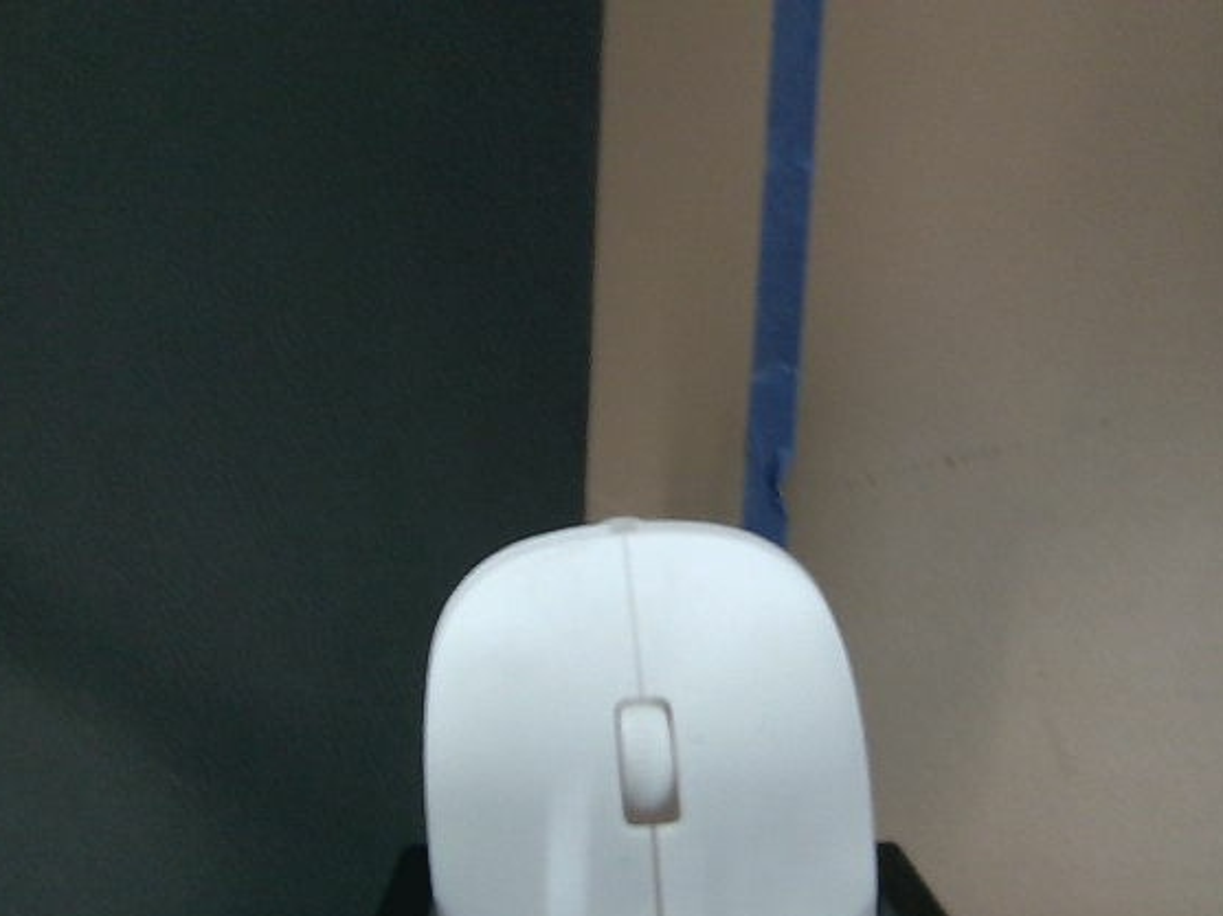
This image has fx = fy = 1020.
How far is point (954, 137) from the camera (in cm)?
20.1
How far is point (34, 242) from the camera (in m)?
0.192
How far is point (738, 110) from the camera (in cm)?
19.8
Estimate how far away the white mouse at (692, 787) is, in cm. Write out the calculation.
True size ≈ 5.7 cm
Endpoints: (427, 787), (868, 787)
Size in the image = 868 − 427 = 441 px
Depth = focal length × true size ÷ size in the image = 1020 × 5.7 ÷ 441 = 13.2 cm
